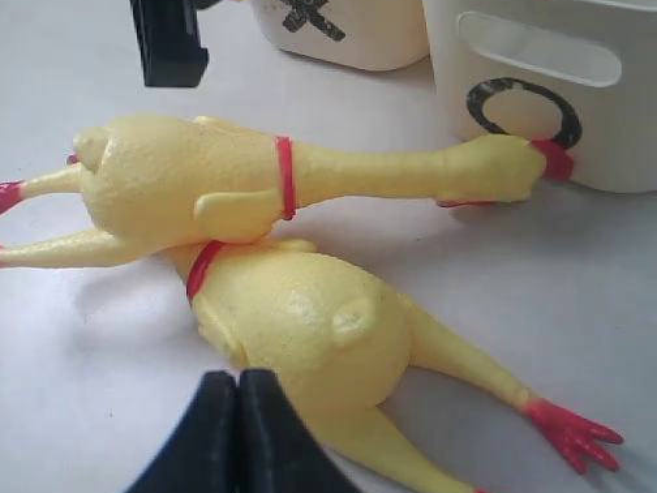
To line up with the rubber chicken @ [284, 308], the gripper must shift right.
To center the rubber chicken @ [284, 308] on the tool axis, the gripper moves 3cm to the right and 7cm down.
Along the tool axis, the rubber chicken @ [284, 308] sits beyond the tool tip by 18cm.
